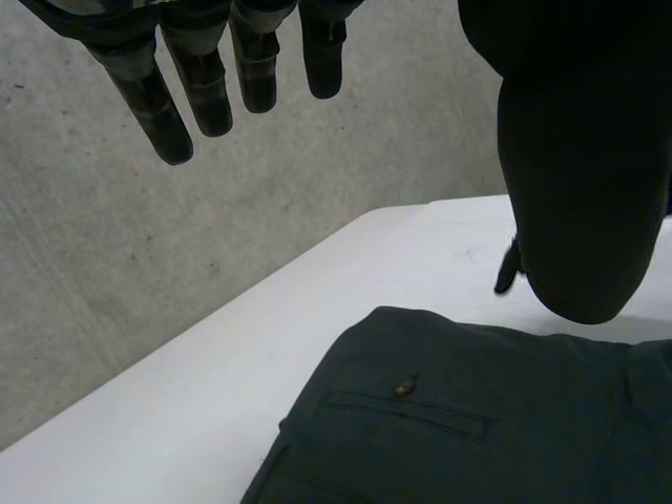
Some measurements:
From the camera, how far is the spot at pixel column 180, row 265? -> 70.7 centimetres
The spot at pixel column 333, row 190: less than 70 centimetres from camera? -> no
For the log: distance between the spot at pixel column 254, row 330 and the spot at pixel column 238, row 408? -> 17.9 centimetres
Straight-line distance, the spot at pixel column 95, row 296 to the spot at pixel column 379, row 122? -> 75.8 centimetres
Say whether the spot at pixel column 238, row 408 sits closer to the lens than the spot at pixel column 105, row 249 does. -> yes
